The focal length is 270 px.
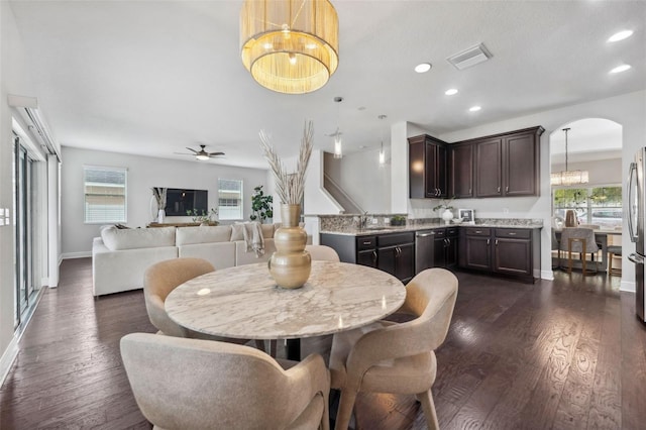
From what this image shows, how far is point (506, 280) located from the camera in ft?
13.9

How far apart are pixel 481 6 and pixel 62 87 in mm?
4689

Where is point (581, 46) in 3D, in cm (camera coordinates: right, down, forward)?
(248, -161, 261)

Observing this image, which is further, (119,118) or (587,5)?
(119,118)

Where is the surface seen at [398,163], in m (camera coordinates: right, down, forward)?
(1.37, -0.95, 4.96)

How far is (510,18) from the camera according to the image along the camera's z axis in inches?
87.9

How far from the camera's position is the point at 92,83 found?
3316 millimetres

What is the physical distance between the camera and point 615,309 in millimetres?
2949

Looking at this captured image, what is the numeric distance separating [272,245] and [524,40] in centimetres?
413

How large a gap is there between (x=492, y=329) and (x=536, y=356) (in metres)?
0.47

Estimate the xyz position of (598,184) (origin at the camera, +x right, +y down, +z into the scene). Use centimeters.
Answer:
(756, -85, 748)

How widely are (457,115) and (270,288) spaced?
14.7ft

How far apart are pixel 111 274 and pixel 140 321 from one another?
122cm

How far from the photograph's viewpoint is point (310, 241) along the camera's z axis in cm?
483

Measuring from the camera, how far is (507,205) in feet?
15.6

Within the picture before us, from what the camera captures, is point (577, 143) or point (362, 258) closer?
point (362, 258)

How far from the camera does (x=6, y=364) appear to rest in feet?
6.23

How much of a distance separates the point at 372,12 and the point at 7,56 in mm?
2761

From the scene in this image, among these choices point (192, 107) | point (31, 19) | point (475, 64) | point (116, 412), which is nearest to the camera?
point (116, 412)

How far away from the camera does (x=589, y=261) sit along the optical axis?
4828mm

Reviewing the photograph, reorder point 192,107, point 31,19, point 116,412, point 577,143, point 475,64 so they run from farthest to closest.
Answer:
point 577,143 → point 192,107 → point 475,64 → point 31,19 → point 116,412

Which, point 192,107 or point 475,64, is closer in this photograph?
point 475,64

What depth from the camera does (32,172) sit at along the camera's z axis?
382cm
